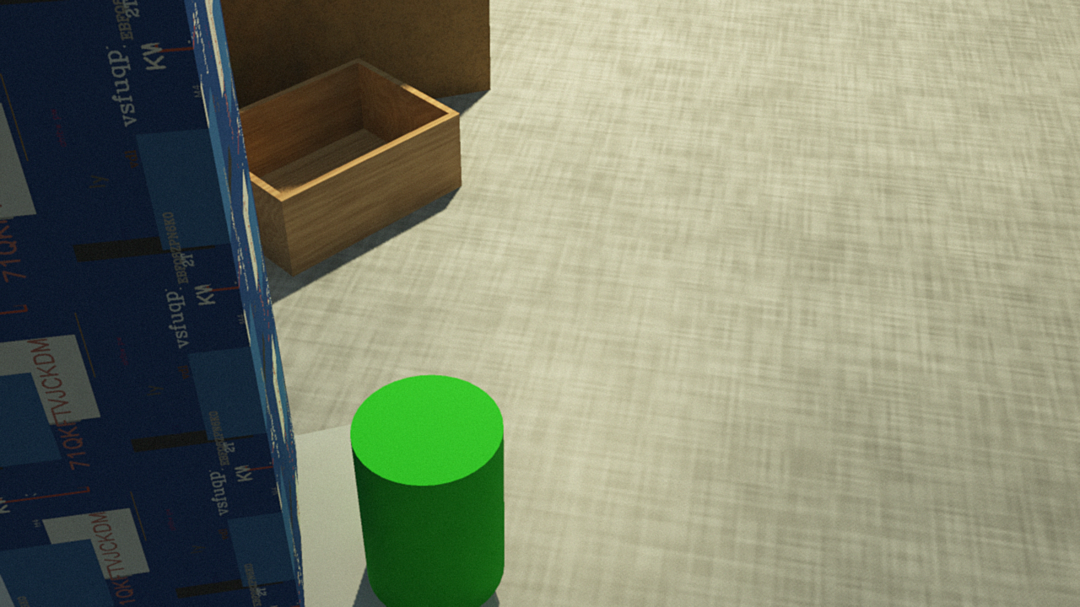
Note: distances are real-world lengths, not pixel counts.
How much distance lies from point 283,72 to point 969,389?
0.398 m

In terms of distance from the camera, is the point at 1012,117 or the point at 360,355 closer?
the point at 360,355

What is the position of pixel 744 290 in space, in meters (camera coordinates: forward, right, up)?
(0.577, 0.099, 0.006)

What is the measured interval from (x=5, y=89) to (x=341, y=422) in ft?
1.043

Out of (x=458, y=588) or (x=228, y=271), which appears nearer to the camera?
(x=228, y=271)

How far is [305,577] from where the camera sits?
328mm

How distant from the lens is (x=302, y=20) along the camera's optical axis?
652 mm

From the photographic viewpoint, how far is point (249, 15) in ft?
2.098

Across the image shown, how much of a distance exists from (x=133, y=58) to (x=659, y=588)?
305 millimetres

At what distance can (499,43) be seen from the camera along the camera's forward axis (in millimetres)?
765

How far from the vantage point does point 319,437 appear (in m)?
0.369

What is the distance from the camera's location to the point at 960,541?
461mm

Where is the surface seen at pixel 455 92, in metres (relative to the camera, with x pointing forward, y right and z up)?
(0.713, -0.051, 0.126)

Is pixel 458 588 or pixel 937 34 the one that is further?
pixel 937 34

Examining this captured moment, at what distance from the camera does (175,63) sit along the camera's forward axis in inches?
7.95

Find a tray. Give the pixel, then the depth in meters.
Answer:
(334, 137), 0.666 meters

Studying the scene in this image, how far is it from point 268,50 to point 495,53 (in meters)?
0.158

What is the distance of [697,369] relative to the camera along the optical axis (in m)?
0.534
